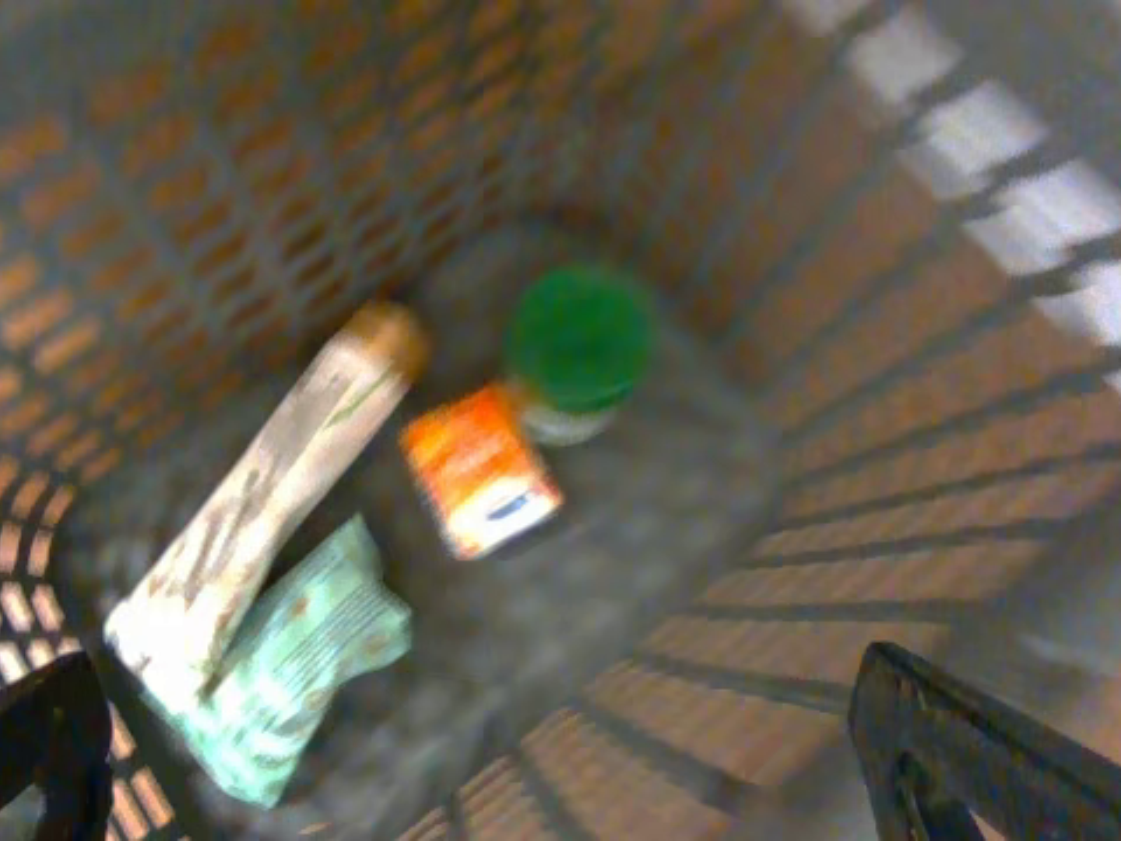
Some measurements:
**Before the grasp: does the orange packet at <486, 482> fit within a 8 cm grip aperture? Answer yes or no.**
Yes.

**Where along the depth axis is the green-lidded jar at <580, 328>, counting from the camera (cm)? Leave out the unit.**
35.2

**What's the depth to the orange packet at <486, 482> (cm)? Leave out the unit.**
37.8

